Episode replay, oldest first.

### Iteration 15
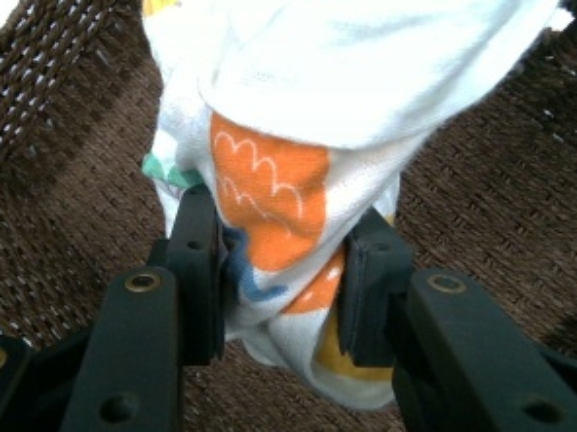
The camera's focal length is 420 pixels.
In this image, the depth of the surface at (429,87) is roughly 6.5cm.
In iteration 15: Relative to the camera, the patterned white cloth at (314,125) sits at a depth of 6.8cm.
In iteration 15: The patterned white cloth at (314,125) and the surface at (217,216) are 3.7cm apart.

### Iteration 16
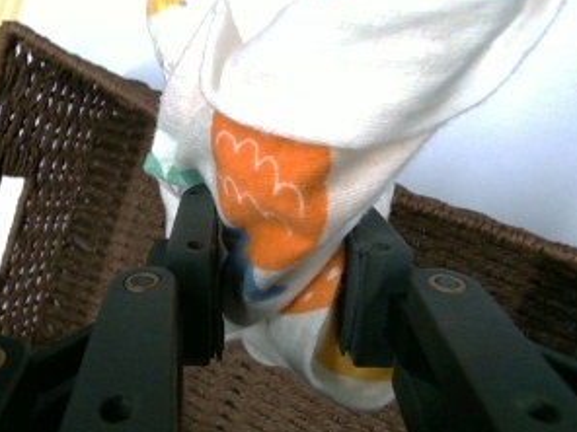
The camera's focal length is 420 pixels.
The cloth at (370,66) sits 6.4cm from the camera.
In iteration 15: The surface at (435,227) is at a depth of 25.3cm.
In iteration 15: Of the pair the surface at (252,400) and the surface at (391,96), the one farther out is the surface at (252,400).
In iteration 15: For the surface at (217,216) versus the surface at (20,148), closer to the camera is the surface at (217,216).
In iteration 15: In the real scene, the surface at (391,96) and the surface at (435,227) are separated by 20.1cm, point to point.
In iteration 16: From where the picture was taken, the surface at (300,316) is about 9.3cm away.
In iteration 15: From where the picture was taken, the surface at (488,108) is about 24.7cm away.
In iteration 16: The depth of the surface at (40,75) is 25.4cm.
